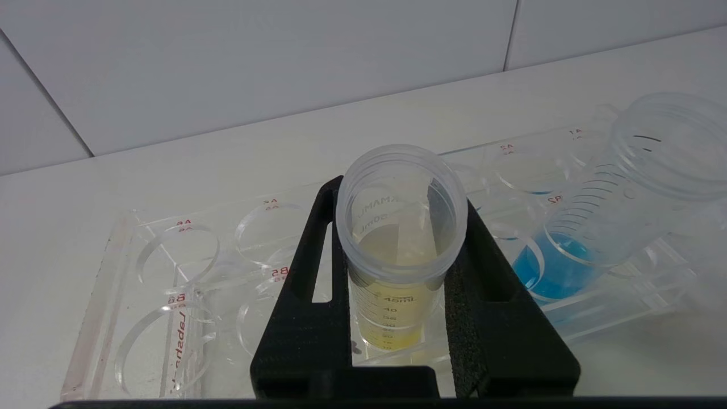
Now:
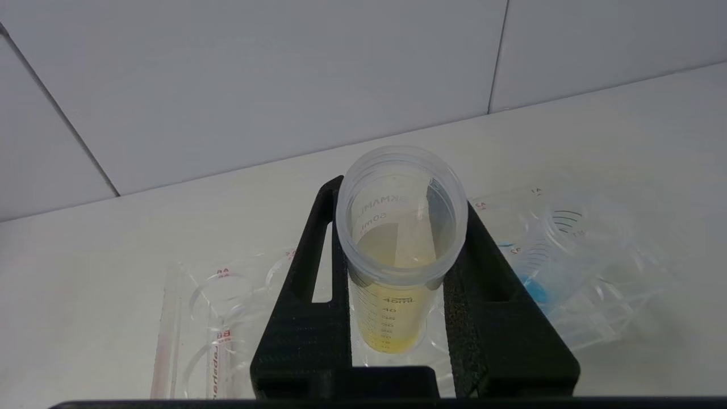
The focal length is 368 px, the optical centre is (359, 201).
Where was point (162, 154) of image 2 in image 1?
[140, 109]
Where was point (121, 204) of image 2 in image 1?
[96, 165]
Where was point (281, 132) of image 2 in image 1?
[272, 86]
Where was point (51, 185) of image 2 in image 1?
[15, 142]
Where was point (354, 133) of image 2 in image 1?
[354, 89]
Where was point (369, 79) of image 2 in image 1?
[371, 25]
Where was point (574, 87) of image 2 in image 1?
[603, 41]
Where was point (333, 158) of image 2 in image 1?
[331, 116]
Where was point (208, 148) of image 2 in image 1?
[191, 103]
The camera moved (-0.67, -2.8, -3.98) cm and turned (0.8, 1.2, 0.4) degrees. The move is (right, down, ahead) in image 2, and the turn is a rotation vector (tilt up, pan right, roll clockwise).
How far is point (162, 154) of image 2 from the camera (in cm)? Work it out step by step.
In image 1: (140, 109)
Lens distortion: small
With the camera's turn undone = (140, 109) rotated by (-0.8, -1.2, -0.4) degrees = (130, 115)
Disparity in y = 115 - 154 = -39 px
Pixels from centre = 115 - 201 = -86 px
Depth = (focal length × move down - pixels from centre × move ahead) / disparity = (368 × (-2.8) - (-86) × (-3.98)) / (-39) = (-1030.4 - 342.28) / (-39) = -1372.68 / (-39) = 35.2 cm
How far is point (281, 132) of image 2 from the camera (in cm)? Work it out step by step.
In image 1: (272, 86)
Lens distortion: small
With the camera's turn undone = (272, 86) rotated by (-0.8, -1.2, -0.4) degrees = (263, 92)
Disparity in y = 92 - 132 = -40 px
Pixels from centre = 92 - 201 = -109 px
Depth = (focal length × move down - pixels from centre × move ahead) / disparity = (368 × (-2.8) - (-109) × (-3.98)) / (-40) = (-1030.4 - 433.82) / (-40) = -1464.22 / (-40) = 36.6 cm
